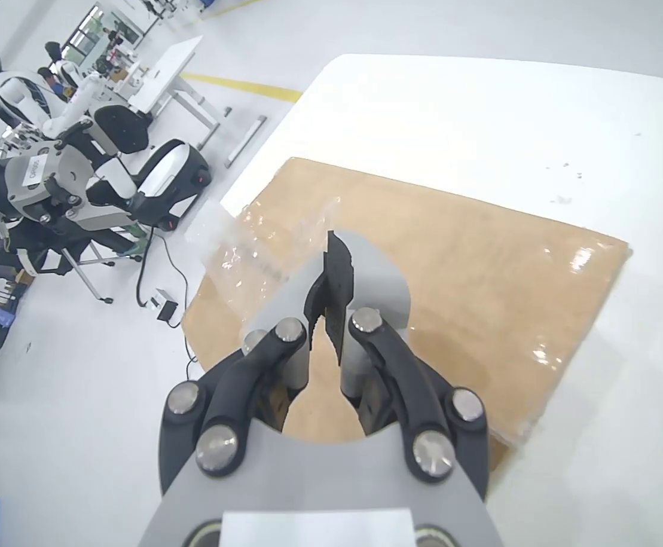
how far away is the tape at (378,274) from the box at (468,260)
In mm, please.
~107 millimeters

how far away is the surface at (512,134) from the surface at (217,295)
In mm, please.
~422 millimeters

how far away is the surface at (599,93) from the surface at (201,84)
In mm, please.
~3900 millimeters

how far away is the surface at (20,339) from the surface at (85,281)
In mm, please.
~2393 millimeters

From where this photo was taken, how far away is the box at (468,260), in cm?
~17.6 centimeters

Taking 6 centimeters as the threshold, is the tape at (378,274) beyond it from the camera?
Yep

